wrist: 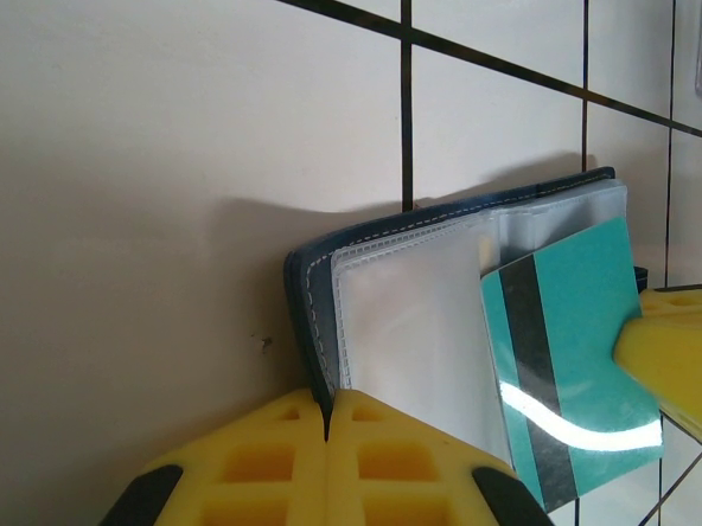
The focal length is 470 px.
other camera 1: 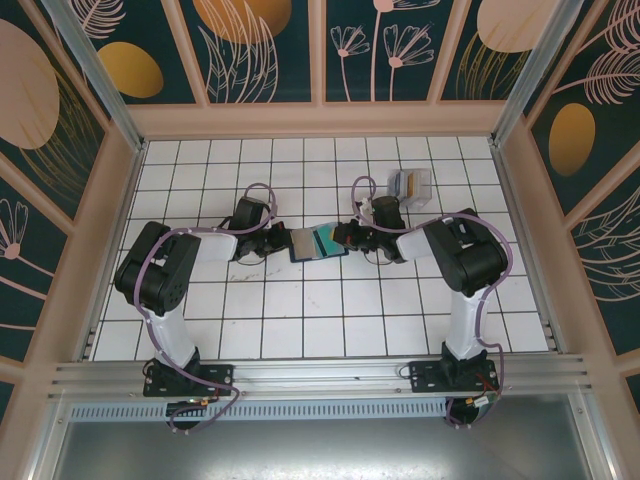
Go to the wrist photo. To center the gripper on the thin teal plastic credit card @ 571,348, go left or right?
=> right
